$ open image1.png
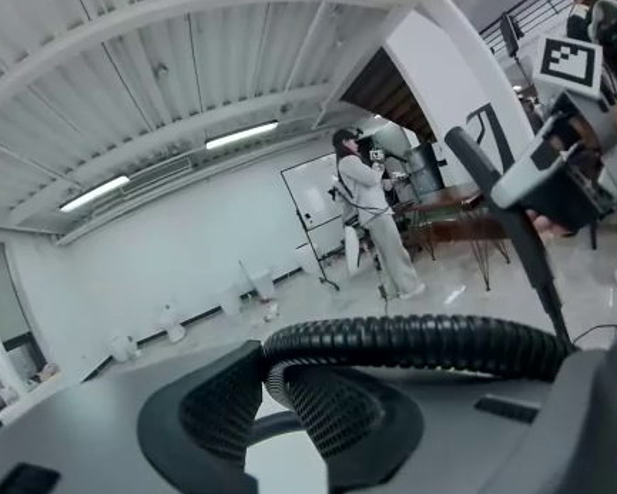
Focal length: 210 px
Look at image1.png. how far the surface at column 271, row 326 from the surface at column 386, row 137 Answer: 4.98 metres
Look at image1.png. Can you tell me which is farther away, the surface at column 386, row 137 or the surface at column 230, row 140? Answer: the surface at column 386, row 137
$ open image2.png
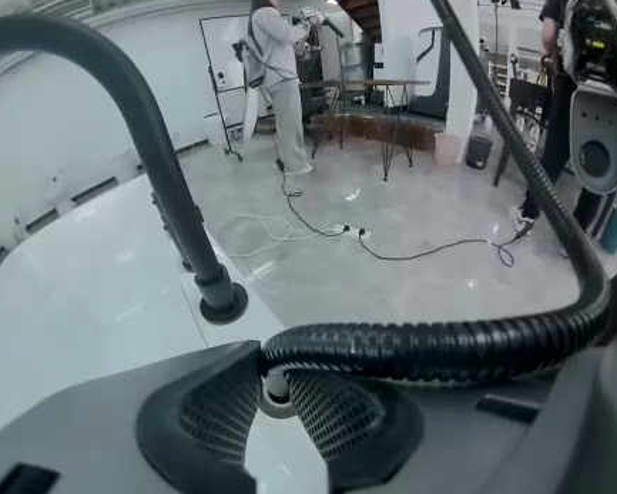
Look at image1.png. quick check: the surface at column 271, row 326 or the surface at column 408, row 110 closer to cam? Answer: the surface at column 271, row 326
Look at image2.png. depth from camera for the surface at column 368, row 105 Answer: 2.90 metres
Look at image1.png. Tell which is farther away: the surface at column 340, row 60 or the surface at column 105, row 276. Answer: the surface at column 105, row 276
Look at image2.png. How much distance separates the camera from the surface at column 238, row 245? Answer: 1.20 metres
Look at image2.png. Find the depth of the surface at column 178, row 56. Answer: 2.34 metres
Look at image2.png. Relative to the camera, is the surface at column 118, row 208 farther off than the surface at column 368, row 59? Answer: nope
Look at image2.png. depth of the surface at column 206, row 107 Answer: 3.12 metres
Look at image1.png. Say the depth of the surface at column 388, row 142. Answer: 4.91 metres
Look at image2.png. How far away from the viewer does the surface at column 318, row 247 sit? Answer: 1.15 metres
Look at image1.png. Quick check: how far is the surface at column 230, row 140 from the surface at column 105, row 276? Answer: 3.43 metres
